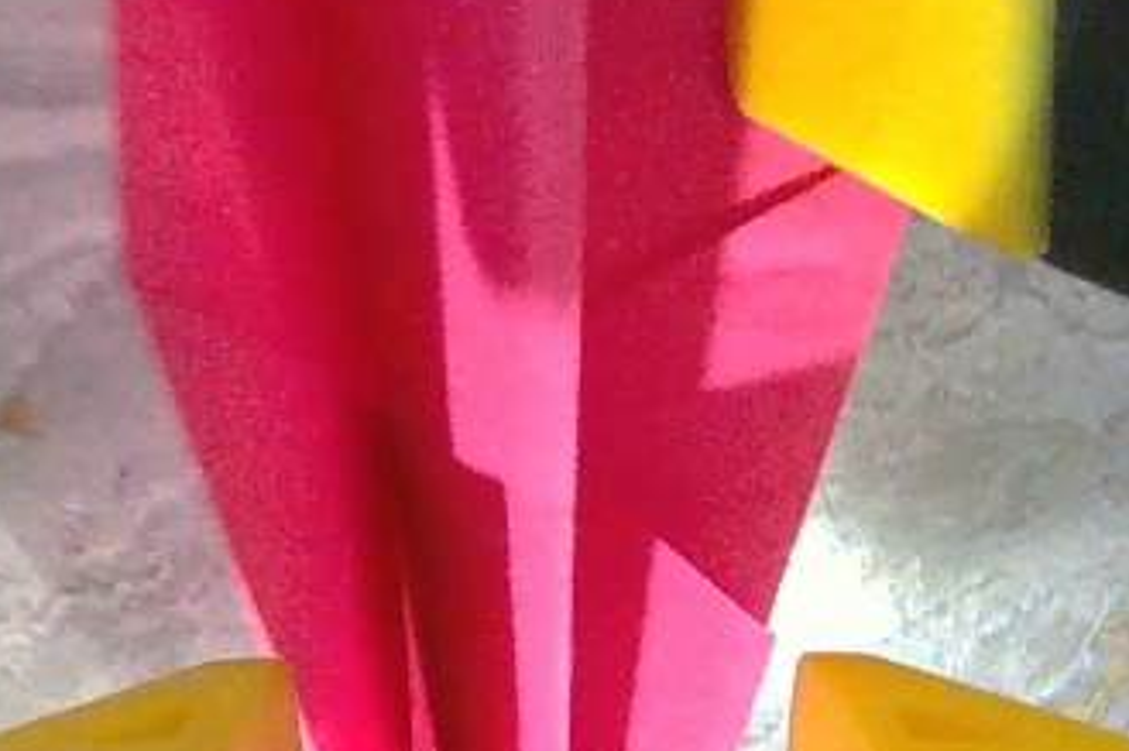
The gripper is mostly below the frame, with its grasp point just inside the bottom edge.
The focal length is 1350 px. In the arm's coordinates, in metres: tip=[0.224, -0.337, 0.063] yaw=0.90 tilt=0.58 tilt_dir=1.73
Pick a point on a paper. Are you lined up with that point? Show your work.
Paper: at (509, 320)
Where the gripper would land: (352, 564)
Offset right in the image ≈ 0.015 m
Offset up in the image ≈ 0.025 m
Image right, in the arm's axes = (cos(yaw), sin(yaw)) = (cos(0.90), sin(0.90)) = (0.622, 0.783)
Image up, in the arm's axes = (-sin(yaw), cos(yaw)) = (-0.783, 0.622)
Move = offset right * image right + offset up * image up = 0.015 * (0.622, 0.783) + 0.025 * (-0.783, 0.622) = (-0.010, 0.027) m
New position = tip + move = (0.224, -0.337) + (-0.010, 0.027) = (0.214, -0.310) m
Distance to move = sqrt((-0.010)^2 + 0.027^2) = 0.029 m
Lined up (within 0.02 m)? 0.029 >= 0.02, so no
